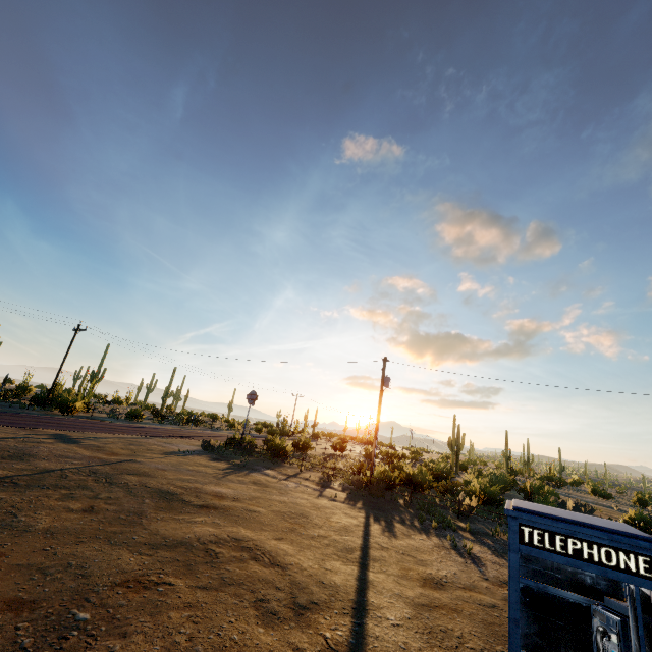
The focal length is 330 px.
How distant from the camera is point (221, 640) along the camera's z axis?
15.2ft

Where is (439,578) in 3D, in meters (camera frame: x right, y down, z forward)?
(2.89, 6.41, 8.29)

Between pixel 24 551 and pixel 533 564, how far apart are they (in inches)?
329

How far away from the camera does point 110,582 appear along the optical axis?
5527 millimetres

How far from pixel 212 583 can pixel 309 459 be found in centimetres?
2460

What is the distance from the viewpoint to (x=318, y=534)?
9898 mm

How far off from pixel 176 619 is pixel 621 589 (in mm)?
5651

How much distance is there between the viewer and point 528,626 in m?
3.16

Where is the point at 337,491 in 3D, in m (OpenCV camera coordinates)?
(0.62, 8.78, 17.30)

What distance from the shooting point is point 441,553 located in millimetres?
10320

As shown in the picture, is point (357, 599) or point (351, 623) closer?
point (351, 623)

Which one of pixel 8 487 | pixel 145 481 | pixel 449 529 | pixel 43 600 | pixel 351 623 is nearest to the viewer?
pixel 43 600

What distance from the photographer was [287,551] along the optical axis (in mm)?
8117

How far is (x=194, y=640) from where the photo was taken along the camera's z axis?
4.52 m

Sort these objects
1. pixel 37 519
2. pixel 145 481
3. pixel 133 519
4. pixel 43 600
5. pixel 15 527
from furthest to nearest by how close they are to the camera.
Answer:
pixel 145 481 > pixel 133 519 > pixel 37 519 > pixel 15 527 > pixel 43 600

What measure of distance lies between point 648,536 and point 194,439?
28.8m

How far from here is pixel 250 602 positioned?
5703 mm

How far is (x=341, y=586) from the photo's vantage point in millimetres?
6863

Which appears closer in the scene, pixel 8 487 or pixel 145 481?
pixel 8 487

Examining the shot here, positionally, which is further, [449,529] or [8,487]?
[449,529]

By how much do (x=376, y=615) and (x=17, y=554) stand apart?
6637 millimetres

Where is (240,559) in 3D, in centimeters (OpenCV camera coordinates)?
(-189, 520, 725)

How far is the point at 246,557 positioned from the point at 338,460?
24359mm
